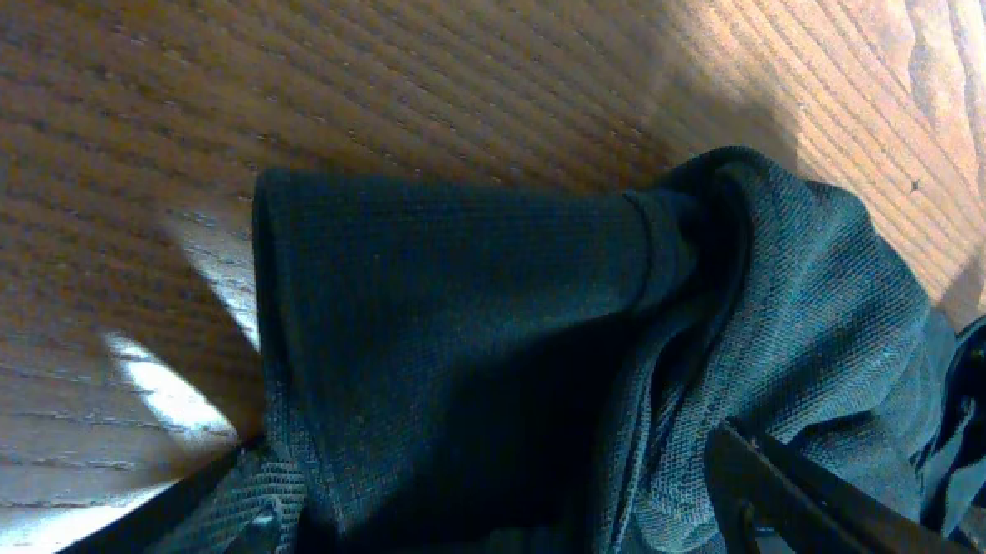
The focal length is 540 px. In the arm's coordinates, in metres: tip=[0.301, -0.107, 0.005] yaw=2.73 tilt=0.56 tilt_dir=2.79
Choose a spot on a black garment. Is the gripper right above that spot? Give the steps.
Black garment: pixel (520, 337)
Going straight down, the gripper lands at: (488, 430)
Offset right in the picture ≈ 0.006 m
Offset up in the picture ≈ 0.019 m
Picture right, in the arm's axes = (cos(yaw), sin(yaw)) = (cos(2.73), sin(2.73)) = (-0.916, 0.400)
Picture up, in the arm's axes = (-sin(yaw), cos(yaw)) = (-0.400, -0.916)
Move = offset right * picture right + offset up * picture up = 0.006 * (-0.916, 0.400) + 0.019 * (-0.400, -0.916) = (-0.013, -0.015) m
New position = tip + move = (0.301, -0.107) + (-0.013, -0.015) = (0.288, -0.122) m
Length of the move = sqrt((-0.013)^2 + (-0.015)^2) = 0.01985 m
Lined up (within 0.02 m)? 0.01985 < 0.02, so yes
